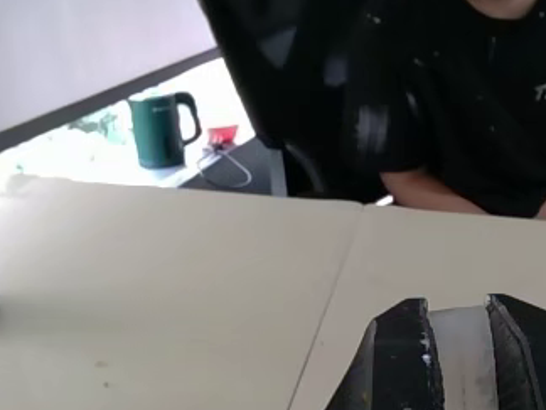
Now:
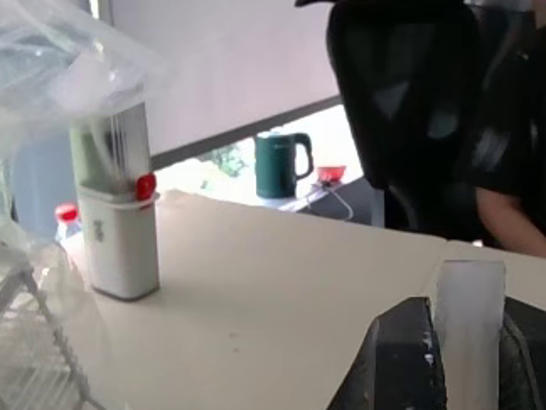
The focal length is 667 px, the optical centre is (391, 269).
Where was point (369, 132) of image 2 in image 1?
[256, 86]
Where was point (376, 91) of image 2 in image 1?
[260, 39]
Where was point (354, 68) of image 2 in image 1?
[230, 13]
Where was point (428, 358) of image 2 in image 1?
on the gripper
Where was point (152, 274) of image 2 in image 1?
out of view
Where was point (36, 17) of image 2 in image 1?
out of view
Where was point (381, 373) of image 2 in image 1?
on the gripper
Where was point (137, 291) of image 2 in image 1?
out of view
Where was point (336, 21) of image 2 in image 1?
out of view
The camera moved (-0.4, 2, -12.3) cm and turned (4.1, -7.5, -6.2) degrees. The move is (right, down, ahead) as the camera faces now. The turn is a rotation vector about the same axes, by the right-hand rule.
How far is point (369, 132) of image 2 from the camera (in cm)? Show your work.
Match in image 1: (256, 86)
Lens distortion: small
Without the rotation = (256, 86) rotated by (-4.1, 7.5, 6.2) degrees = (364, 130)
Parallax in x = 364 - 369 = -5 px, too small to triangulate
Depth by eye ≈ 120.4 cm
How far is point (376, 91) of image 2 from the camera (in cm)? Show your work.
Match in image 1: (260, 39)
Lens distortion: small
Without the rotation = (260, 39) rotated by (-4.1, 7.5, 6.2) degrees = (373, 86)
Parallax in y = 86 - 91 = -5 px, too small to triangulate
Depth by eye ≈ 120.4 cm
